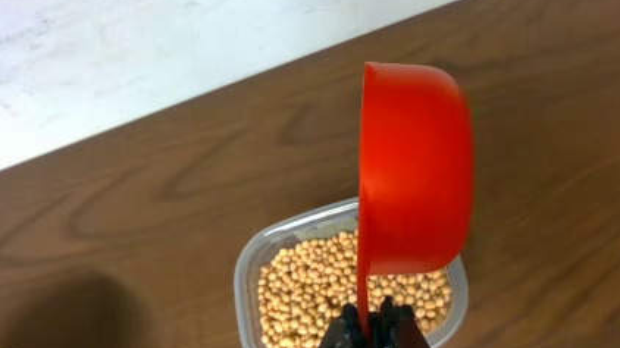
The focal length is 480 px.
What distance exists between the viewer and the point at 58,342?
0.458m

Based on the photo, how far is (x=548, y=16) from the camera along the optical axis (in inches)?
18.18

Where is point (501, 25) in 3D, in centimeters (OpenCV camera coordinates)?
(19.8, -15.3, 47.4)

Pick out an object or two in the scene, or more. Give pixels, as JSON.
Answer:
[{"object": "red scoop", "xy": [412, 172]}]

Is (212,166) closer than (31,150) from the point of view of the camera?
Yes

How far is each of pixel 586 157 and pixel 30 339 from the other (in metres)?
0.533

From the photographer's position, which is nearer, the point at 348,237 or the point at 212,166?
the point at 348,237

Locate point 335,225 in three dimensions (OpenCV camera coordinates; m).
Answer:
(0.021, 0.039, 0.365)

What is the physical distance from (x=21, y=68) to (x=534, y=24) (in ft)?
1.623

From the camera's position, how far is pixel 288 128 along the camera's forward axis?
492mm

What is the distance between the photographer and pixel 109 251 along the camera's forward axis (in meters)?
0.487

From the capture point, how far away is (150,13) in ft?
1.465

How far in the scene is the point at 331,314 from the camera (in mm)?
338

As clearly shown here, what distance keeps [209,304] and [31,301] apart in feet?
0.619

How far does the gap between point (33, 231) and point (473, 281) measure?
448mm

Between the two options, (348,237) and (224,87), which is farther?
(224,87)

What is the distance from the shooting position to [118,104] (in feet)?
1.748

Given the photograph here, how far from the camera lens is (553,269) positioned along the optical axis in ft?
1.172
